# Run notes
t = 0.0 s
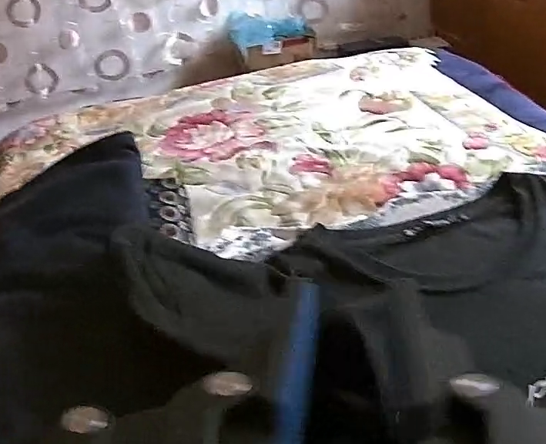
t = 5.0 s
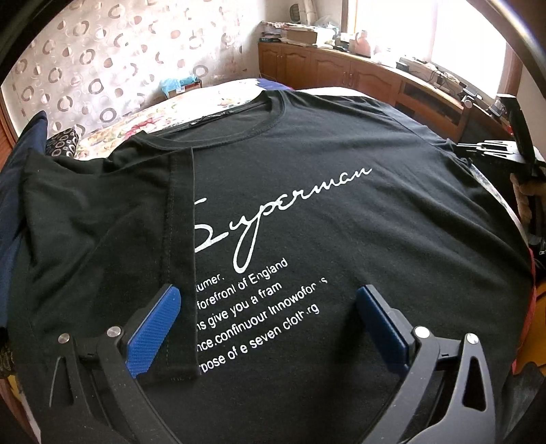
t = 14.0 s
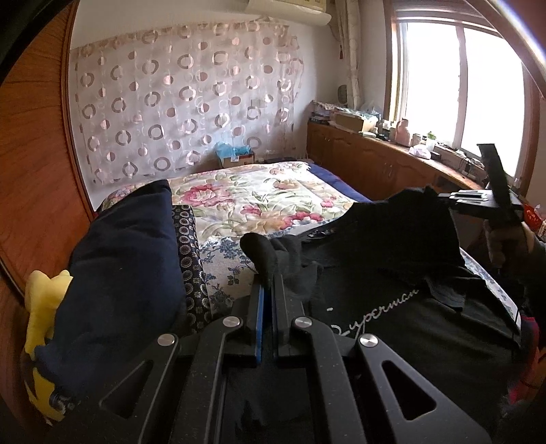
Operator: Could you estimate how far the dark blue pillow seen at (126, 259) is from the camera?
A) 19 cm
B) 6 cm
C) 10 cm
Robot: A
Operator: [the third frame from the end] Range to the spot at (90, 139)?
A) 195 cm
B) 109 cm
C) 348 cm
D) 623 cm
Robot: B
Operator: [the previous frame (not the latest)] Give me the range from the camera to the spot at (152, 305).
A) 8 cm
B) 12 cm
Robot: A
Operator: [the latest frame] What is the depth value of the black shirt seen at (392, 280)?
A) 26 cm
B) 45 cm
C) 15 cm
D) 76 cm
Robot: A
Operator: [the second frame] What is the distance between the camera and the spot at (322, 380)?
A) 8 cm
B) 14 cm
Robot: A
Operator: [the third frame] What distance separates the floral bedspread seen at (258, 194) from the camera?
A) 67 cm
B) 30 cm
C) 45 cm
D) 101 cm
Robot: D
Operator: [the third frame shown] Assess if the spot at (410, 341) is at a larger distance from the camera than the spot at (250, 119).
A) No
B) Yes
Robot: A
